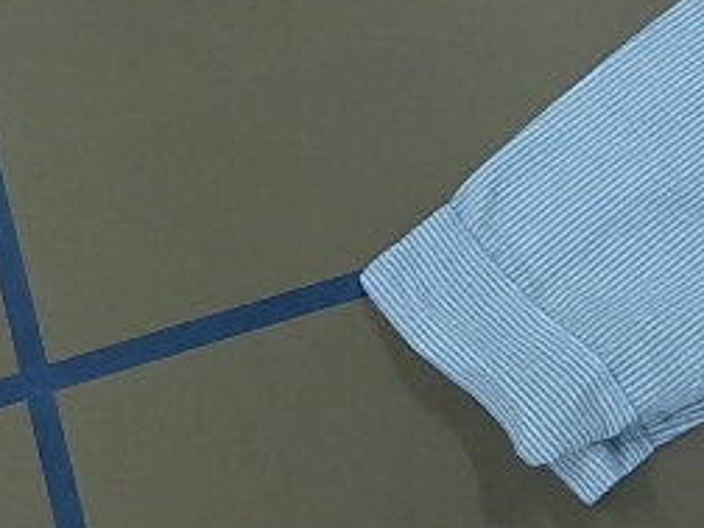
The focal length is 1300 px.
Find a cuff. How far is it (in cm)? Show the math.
Location: (451, 300)
Opposite edges: (397, 243), (624, 470)
Apparent size = √((624 - 397)² + (470 - 243)²) = 321 px
True size ≈ 11.3 cm
Distance from the camera = focal length · true size / apparent size = 1300 · 11.3 / 321 = 45.8 cm
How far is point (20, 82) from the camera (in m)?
0.49
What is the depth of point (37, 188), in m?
0.48
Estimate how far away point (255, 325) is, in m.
0.47
